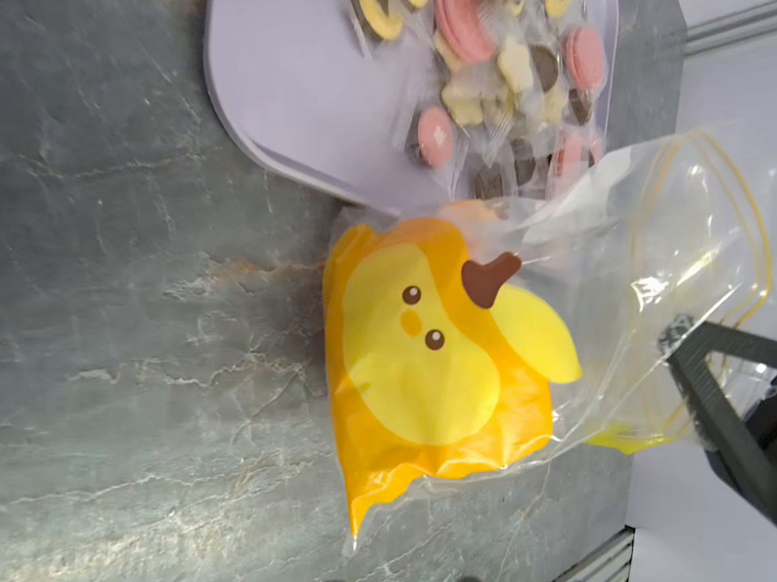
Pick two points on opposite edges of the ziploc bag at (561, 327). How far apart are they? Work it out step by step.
Actual size ≈ 16.8 cm
Edge pixels: (328, 381), (773, 279)
Apparent size = √((773 − 328)² + (381 − 279)²) = 457 px
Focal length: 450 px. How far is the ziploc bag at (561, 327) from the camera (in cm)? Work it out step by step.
Depth = focal length × actual size ÷ apparent size = 450 × 16.8 ÷ 457 = 16.5 cm
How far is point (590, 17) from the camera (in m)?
0.40
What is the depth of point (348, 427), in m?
0.17
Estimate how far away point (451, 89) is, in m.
0.27
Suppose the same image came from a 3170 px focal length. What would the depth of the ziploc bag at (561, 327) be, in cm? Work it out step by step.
Depth = focal length × actual size ÷ apparent size = 3170 × 16.8 ÷ 457 = 116.5 cm
